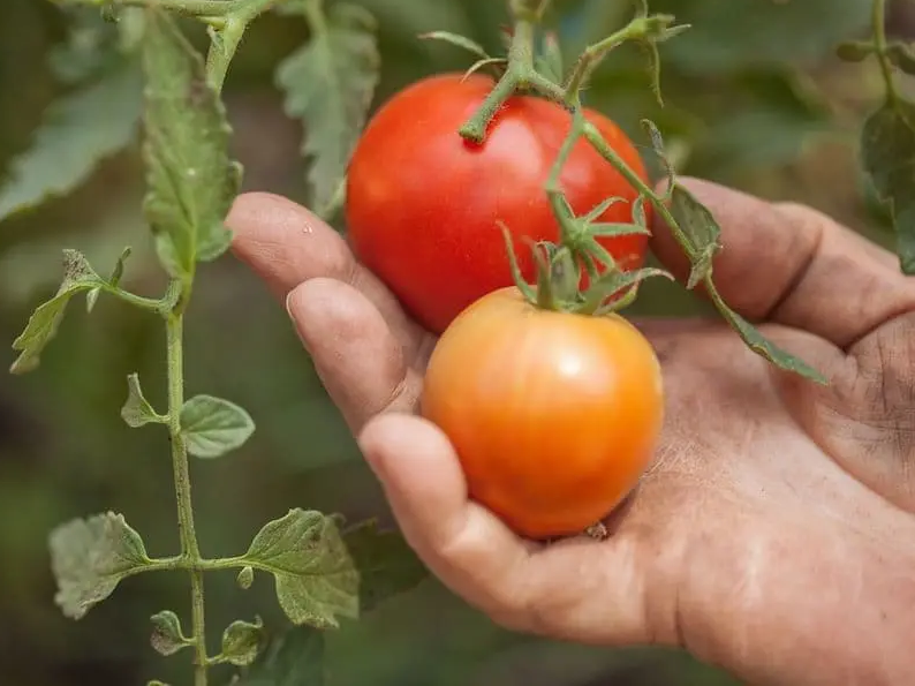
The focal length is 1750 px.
Input: Teleop here, how wide is the orange tomato near (x=545, y=411) so I can set the jaws?
Output: About 5.4 cm
Input: What's the range from the camera to the orange tomato near (x=545, y=411)?
Output: About 37.8 cm
Input: how big is the serrated green leaf near (x=183, y=152) lengthwise
Output: About 5.3 cm
Input: What would you say the width of the ripe tomato near (x=473, y=191) is?
Output: About 7.2 cm
Input: the green stem on tomato near (x=505, y=82), width
Output: About 0.5 cm
